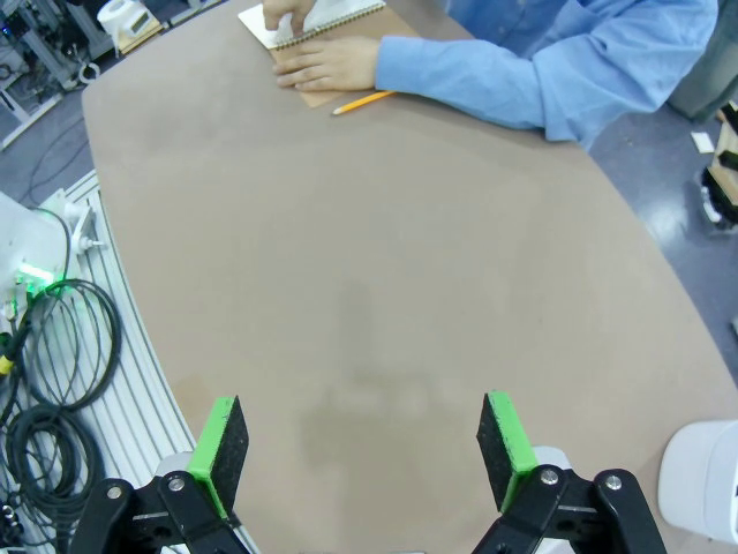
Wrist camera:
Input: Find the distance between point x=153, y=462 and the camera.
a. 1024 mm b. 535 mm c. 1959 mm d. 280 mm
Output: b. 535 mm
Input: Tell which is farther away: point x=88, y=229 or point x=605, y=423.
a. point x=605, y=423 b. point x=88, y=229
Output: b. point x=88, y=229
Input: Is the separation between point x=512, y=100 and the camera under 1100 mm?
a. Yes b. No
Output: a. Yes
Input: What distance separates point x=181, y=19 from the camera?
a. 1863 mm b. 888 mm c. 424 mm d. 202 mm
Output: a. 1863 mm
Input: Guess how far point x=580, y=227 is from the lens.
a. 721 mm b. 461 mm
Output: b. 461 mm
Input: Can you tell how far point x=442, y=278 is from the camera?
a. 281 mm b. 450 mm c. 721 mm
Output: b. 450 mm
